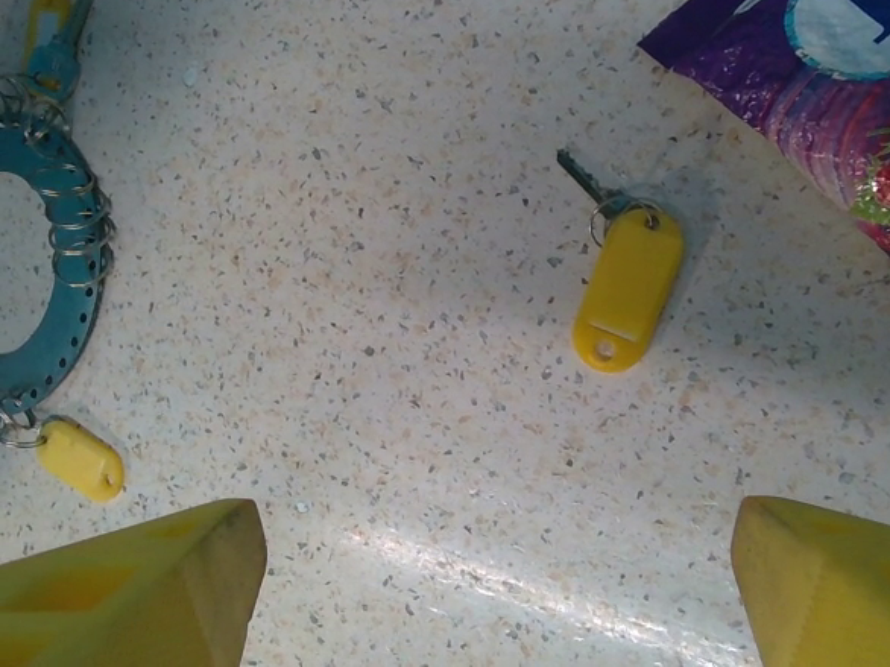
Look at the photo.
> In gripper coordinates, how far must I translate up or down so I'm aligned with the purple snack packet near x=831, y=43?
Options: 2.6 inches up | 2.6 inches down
2.6 inches up
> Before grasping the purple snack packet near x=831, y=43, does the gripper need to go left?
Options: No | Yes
No
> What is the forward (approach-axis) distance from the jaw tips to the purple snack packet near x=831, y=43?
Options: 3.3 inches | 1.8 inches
3.3 inches
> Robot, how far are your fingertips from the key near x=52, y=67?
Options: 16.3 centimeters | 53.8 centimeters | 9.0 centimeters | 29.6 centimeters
29.6 centimeters
